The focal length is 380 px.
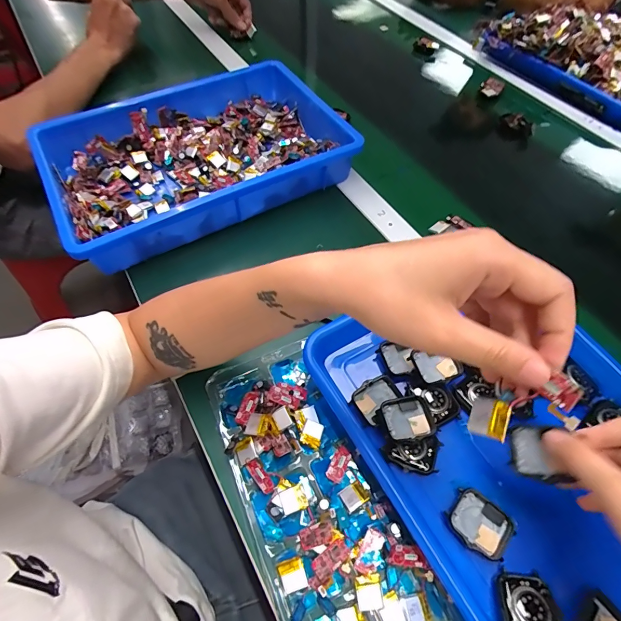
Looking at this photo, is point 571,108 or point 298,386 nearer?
point 298,386

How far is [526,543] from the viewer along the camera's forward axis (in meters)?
0.290

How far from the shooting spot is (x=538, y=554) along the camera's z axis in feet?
0.939

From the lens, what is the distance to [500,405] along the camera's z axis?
0.191m

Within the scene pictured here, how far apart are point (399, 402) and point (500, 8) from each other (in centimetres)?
100.3

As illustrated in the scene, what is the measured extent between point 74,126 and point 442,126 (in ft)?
4.589

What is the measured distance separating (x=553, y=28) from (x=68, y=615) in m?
0.985

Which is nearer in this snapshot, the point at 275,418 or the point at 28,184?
the point at 275,418

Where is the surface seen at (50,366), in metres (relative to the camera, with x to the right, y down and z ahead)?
(-0.166, 0.036, 0.241)

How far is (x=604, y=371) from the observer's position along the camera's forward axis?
1.117 feet

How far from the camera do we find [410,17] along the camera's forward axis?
3.265ft

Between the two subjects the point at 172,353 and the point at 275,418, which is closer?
the point at 172,353

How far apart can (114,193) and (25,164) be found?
19.0cm

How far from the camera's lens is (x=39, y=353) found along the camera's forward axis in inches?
9.79

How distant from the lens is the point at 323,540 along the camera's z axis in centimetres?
28.4

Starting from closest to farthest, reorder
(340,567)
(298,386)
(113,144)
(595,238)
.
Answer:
1. (340,567)
2. (298,386)
3. (113,144)
4. (595,238)

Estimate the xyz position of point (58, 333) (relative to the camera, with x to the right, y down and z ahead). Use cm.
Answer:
(-18.4, 1.7, 27.5)

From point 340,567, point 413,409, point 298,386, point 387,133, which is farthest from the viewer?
point 387,133

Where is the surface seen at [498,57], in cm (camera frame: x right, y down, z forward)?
(36.0, -48.4, 72.4)

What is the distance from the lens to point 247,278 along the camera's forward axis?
9.66 inches

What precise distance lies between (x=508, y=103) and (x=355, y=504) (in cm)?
70.9

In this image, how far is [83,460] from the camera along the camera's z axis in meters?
0.813

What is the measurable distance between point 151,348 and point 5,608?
16.3 cm
